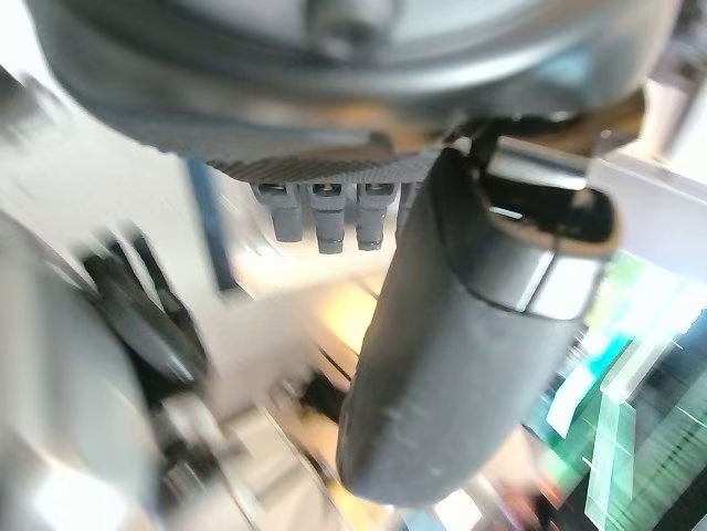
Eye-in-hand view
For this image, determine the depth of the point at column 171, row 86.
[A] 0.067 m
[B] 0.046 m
[B]

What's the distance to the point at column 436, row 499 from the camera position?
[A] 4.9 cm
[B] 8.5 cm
[B]

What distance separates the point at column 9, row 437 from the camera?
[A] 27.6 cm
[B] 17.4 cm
[B]

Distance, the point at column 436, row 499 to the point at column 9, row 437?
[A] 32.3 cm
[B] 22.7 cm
[B]

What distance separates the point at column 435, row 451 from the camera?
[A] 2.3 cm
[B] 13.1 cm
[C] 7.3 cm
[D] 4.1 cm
[C]

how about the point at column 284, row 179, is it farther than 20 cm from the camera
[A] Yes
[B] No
[B]

